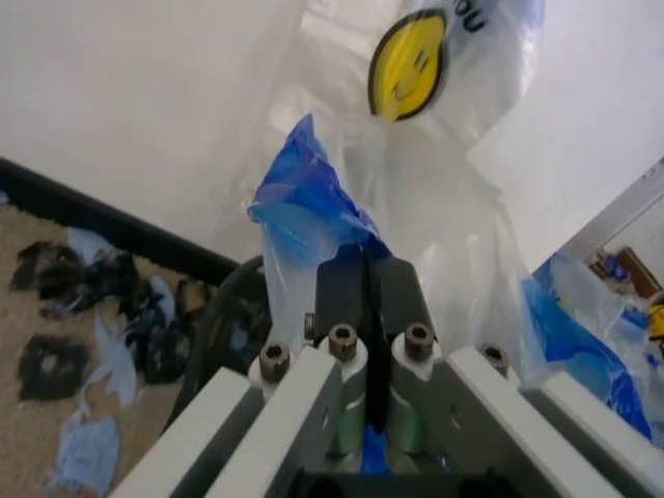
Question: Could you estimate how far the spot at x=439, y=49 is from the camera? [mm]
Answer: 395

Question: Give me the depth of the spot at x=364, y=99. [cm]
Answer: 32.4

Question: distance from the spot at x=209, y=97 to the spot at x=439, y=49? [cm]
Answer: 27.3

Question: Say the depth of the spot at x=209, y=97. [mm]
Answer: 385

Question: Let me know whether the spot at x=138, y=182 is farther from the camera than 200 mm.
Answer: yep

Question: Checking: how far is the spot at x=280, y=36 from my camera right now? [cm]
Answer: 36.3

